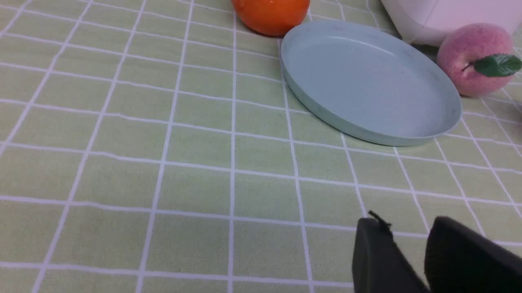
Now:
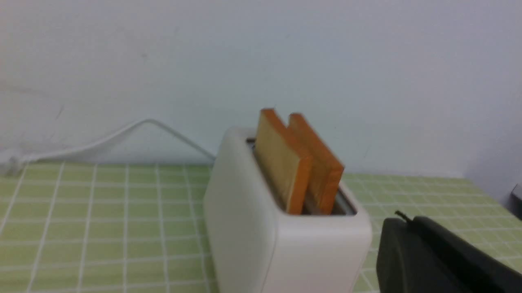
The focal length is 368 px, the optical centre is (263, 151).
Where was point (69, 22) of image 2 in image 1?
out of view
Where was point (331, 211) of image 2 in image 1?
out of view
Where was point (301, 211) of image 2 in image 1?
out of view
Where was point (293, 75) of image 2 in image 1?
out of view
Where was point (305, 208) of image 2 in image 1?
out of view
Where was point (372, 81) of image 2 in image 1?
out of view
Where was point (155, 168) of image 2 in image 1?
out of view
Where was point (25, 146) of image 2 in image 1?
out of view
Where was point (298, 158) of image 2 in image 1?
out of view
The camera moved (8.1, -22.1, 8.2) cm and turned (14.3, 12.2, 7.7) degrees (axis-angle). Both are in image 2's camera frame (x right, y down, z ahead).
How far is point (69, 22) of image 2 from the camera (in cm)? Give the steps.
In image 1: out of view, so can't triangulate
Estimated depth: about 51.2 cm
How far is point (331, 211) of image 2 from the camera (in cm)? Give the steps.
In image 1: out of view, so can't triangulate
Estimated depth: about 38.8 cm
